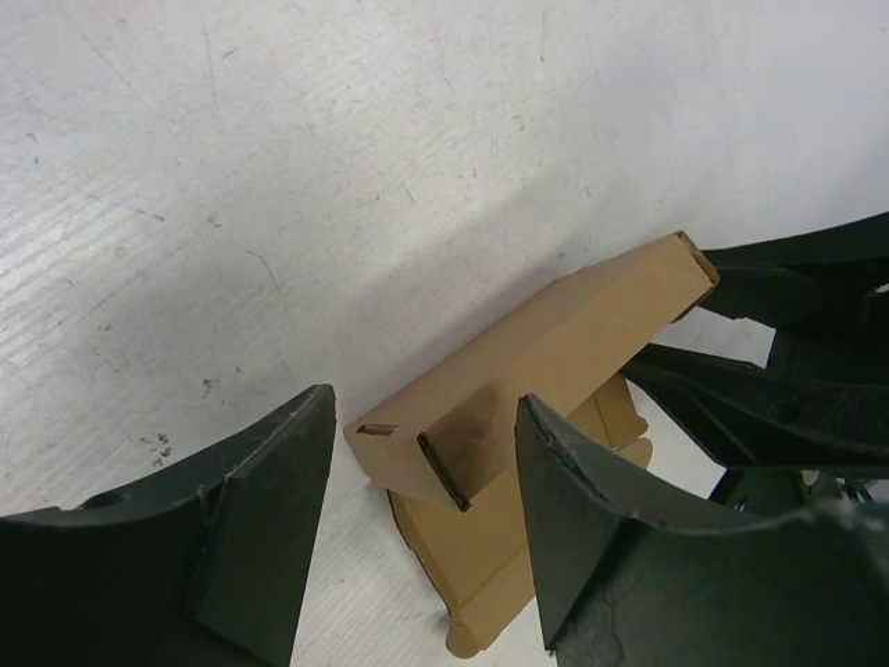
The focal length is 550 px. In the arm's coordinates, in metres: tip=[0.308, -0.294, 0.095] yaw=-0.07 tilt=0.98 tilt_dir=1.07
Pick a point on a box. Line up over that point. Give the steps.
Box: pixel (436, 445)
Where the gripper would land: (325, 377)
Offset right in the picture ≈ 0.007 m
Offset up in the picture ≈ -0.014 m
Picture right, in the arm's axes = (cos(yaw), sin(yaw)) = (cos(-0.07), sin(-0.07)) = (0.998, -0.070)
Picture up, in the arm's axes = (-sin(yaw), cos(yaw)) = (0.070, 0.998)
Move = offset right * picture right + offset up * picture up = 0.007 * (0.998, -0.070) + (-0.014) * (0.070, 0.998) = (0.006, -0.014) m
Target = tip + move = (0.308, -0.294) + (0.006, -0.014) = (0.314, -0.308) m
Distance to move = sqrt(0.006^2 + (-0.014)^2) = 0.015 m
Already lined up (within 0.02 m)? 0.015 < 0.02, so yes
